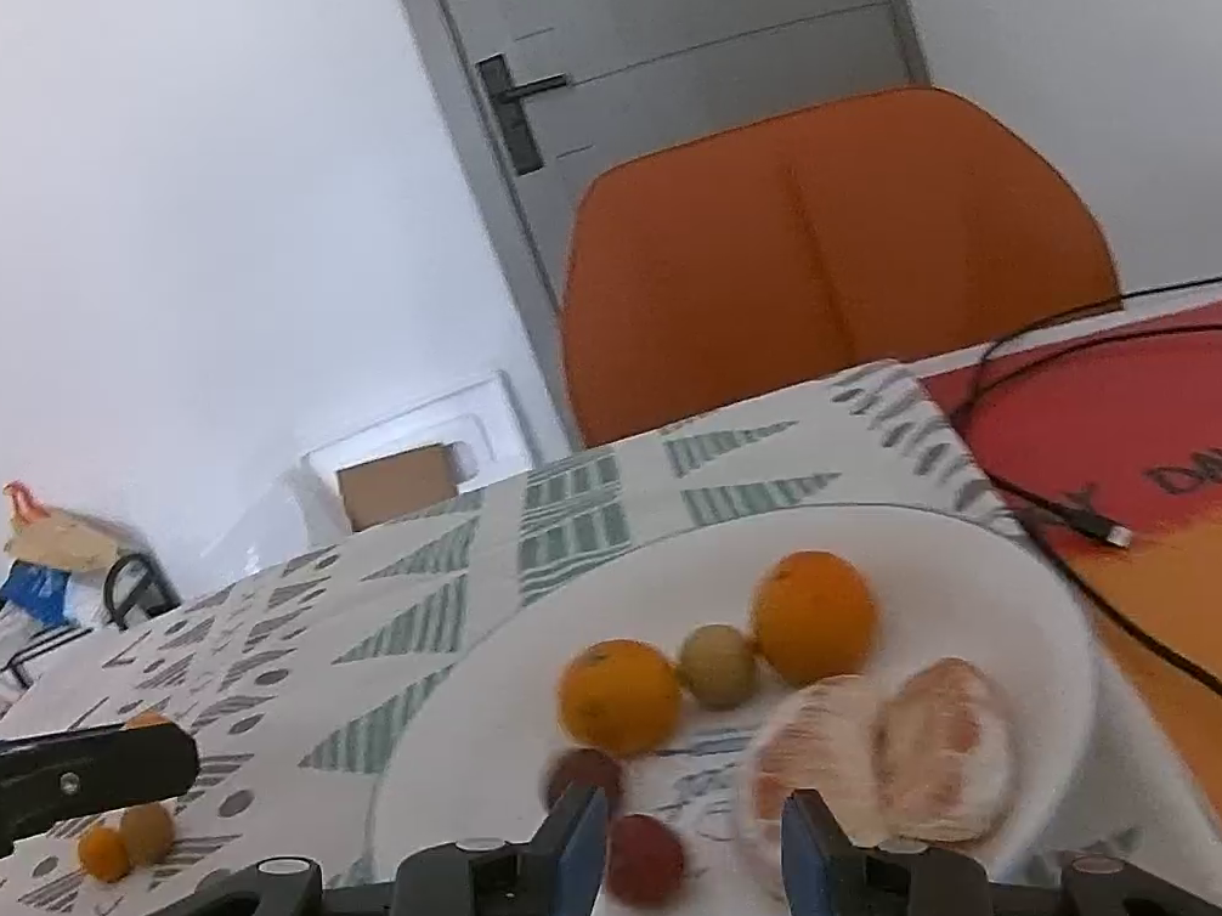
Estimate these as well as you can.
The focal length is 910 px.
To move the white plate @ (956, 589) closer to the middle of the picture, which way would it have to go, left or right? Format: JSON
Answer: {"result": "left"}
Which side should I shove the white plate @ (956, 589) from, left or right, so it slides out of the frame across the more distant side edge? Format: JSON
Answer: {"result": "right"}
